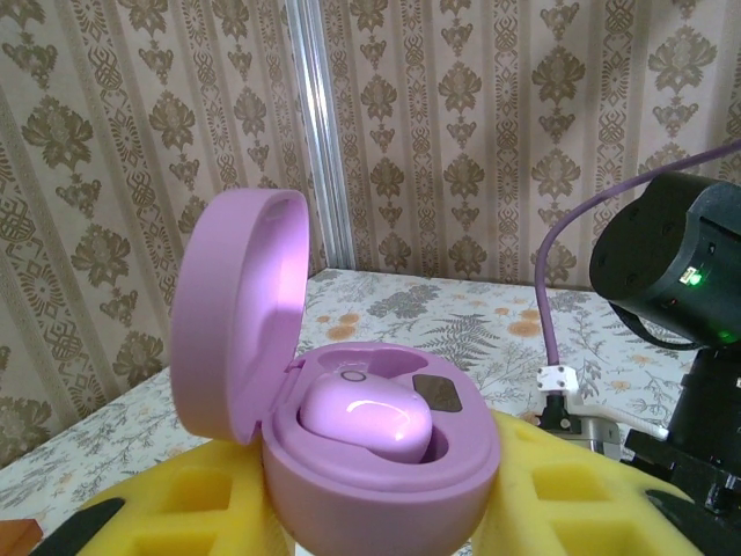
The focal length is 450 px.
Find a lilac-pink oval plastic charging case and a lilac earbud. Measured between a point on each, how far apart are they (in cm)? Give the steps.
Lilac-pink oval plastic charging case: pixel (345, 500), depth ≈ 6.5 cm
Lilac earbud: pixel (372, 411), depth ≈ 7.6 cm
Difference in the image plane ≈ 1.1 cm
Depth difference = 7.6 − 6.5 = 1.1 cm
Distance = √(difference in the image plane² + depth difference²) = √(1.1² + 1.1²) = 1.6 cm
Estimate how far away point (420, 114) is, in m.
0.726
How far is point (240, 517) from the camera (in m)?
0.064
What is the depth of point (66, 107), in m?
0.472
